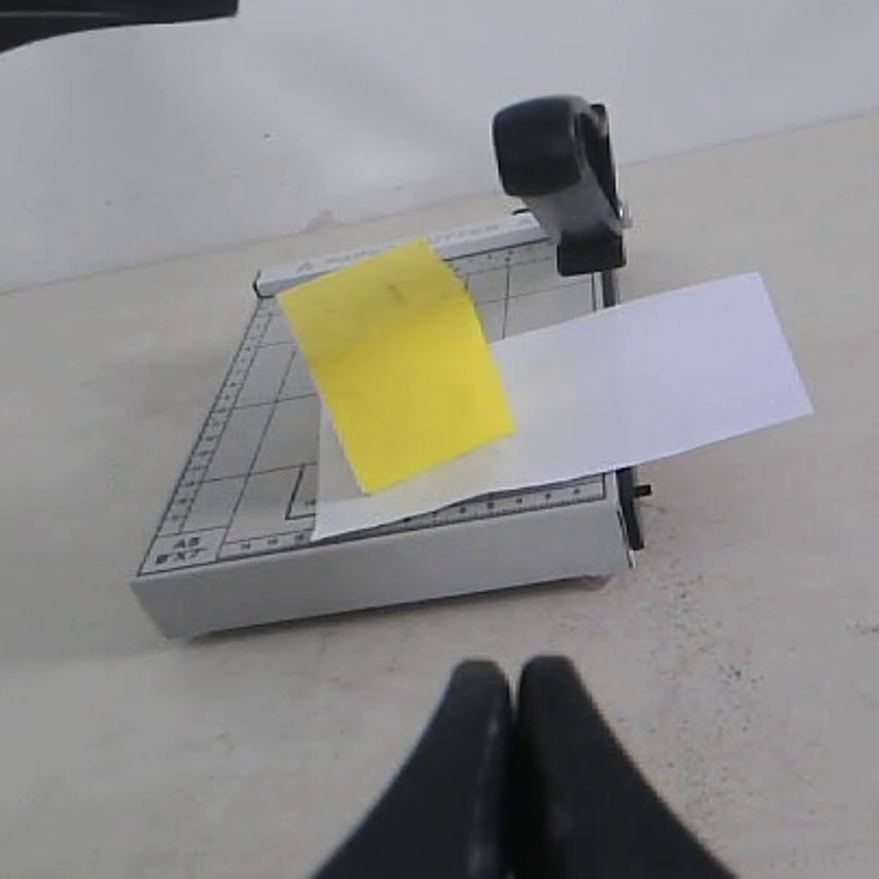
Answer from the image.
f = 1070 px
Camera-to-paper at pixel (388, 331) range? About 362 mm from the camera.
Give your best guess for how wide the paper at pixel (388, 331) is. Roughly 59 mm.
